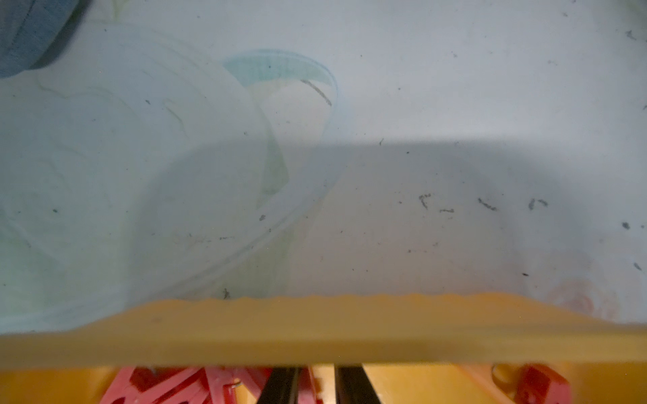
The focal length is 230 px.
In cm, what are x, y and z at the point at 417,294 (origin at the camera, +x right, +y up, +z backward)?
(4.9, -3.6, -10.9)

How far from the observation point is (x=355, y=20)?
10.8cm

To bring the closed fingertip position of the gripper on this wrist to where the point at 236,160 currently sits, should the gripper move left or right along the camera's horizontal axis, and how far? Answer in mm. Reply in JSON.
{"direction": "left", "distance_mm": 39}

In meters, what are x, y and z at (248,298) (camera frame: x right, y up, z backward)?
(-0.033, -0.038, -0.110)

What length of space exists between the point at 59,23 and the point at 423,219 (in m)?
0.186

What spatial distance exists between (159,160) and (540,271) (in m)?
0.191

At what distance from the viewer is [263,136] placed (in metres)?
0.109

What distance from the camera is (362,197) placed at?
0.109m

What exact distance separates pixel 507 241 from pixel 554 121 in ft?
0.192

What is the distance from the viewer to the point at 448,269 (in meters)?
0.110

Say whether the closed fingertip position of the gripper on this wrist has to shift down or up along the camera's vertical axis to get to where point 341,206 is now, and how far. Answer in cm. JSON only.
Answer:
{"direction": "up", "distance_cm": 5.4}

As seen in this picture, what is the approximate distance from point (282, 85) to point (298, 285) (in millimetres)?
91

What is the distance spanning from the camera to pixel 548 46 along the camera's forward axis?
0.354 feet

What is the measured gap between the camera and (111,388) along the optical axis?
0.103m

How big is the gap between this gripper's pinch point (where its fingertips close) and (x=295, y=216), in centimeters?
5.2

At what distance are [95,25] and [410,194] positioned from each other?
0.553 ft

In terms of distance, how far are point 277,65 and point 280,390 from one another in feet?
0.402

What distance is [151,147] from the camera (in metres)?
0.109

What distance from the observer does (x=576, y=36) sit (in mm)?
108

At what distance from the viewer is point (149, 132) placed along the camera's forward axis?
10.9cm

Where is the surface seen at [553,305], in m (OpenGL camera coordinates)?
(0.115, -0.041, -0.110)

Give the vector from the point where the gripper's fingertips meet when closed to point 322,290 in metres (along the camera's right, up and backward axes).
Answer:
(0.002, 0.016, -0.015)
